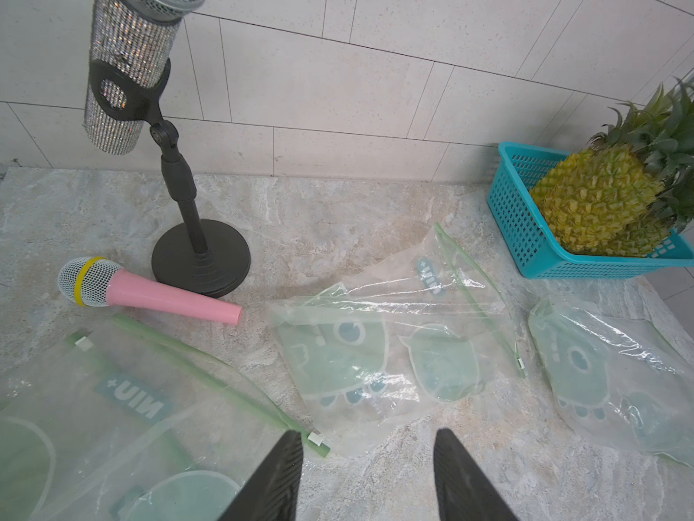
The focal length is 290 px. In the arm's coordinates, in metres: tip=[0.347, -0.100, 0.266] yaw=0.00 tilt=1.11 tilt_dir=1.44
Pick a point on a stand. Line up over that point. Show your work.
Stand: at (201, 262)
Going straight down, the gripper lands at: (305, 477)
Error right in the image ≈ -0.156 m
Error up in the image ≈ 0.206 m
Image right, in the arm's axes = (cos(yaw), sin(yaw)) = (cos(0.00), sin(0.00)) = (1.000, 0.000)
Image up, in the arm's axes = (-sin(yaw), cos(yaw)) = (0.000, 1.000)
Move = error right * image right + error up * image up = -0.156 * (1.000, 0.000) + 0.206 * (0.000, 1.000) = (-0.156, 0.206) m
New position = tip + move = (0.347, -0.100) + (-0.156, 0.206) = (0.191, 0.106) m
Distance to move = sqrt((-0.156)^2 + 0.206^2) = 0.258 m
Lined up before moving (within 0.02 m)? 0.258 >= 0.02, so no
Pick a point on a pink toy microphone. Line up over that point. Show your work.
Pink toy microphone: at (155, 298)
Going straight down, the gripper lands at: (305, 477)
Error right in the image ≈ -0.181 m
Error up in the image ≈ 0.148 m
Image right, in the arm's axes = (cos(yaw), sin(yaw)) = (cos(0.00), sin(0.00)) = (1.000, 0.000)
Image up, in the arm's axes = (-sin(yaw), cos(yaw)) = (0.000, 1.000)
Move = error right * image right + error up * image up = -0.181 * (1.000, 0.000) + 0.148 * (0.000, 1.000) = (-0.181, 0.148) m
New position = tip + move = (0.347, -0.100) + (-0.181, 0.148) = (0.166, 0.048) m
Distance to move = sqrt((-0.181)^2 + 0.148^2) = 0.234 m
Lined up before moving (within 0.02 m)? 0.234 >= 0.02, so no
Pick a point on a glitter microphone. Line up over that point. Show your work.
Glitter microphone: at (128, 67)
Going straight down, the gripper lands at: (305, 477)
Error right in the image ≈ -0.161 m
Error up in the image ≈ 0.201 m
Image right, in the arm's axes = (cos(yaw), sin(yaw)) = (cos(0.00), sin(0.00)) = (1.000, 0.000)
Image up, in the arm's axes = (-sin(yaw), cos(yaw)) = (0.000, 1.000)
Move = error right * image right + error up * image up = -0.161 * (1.000, 0.000) + 0.201 * (0.000, 1.000) = (-0.161, 0.201) m
New position = tip + move = (0.347, -0.100) + (-0.161, 0.201) = (0.186, 0.101) m
Distance to move = sqrt((-0.161)^2 + 0.201^2) = 0.258 m
Lined up before moving (within 0.02 m)? 0.258 >= 0.02, so no
